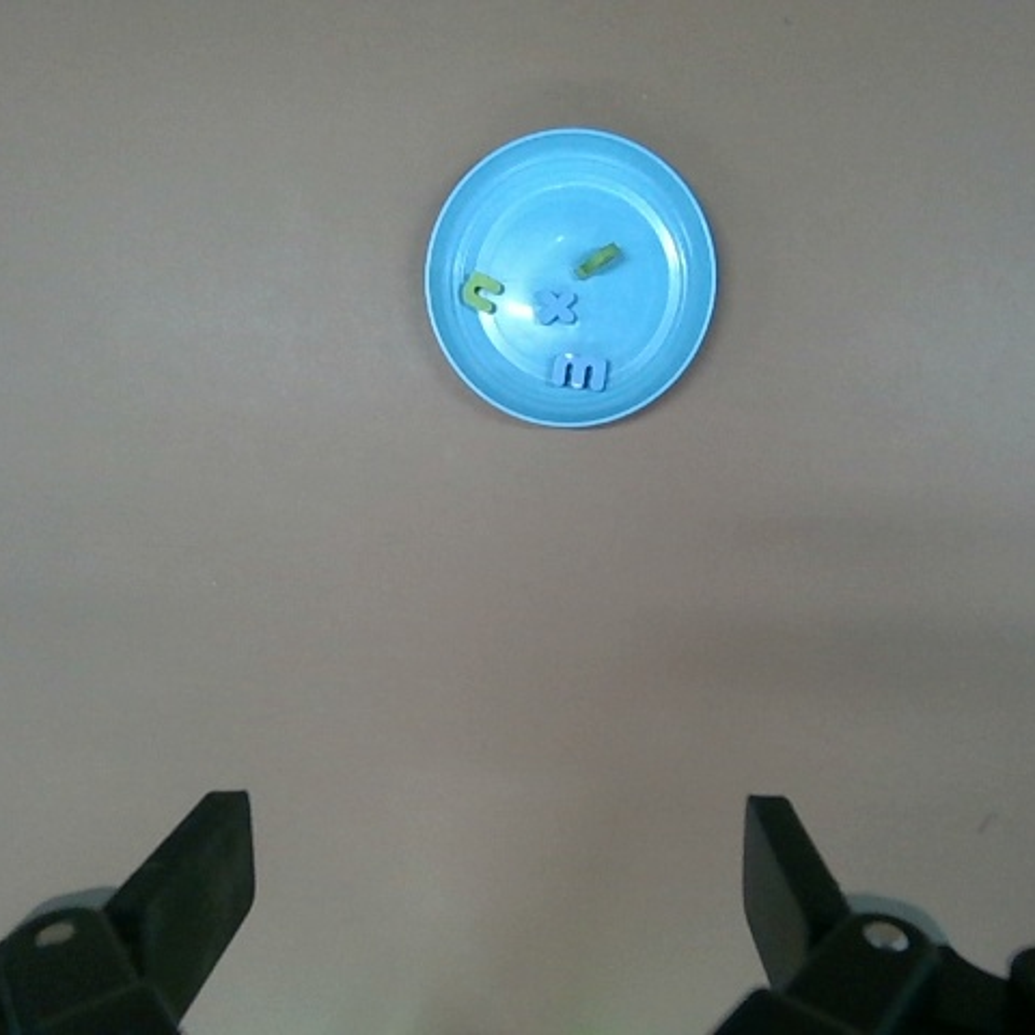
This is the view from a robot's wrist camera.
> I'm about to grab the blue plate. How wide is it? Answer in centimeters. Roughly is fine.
20
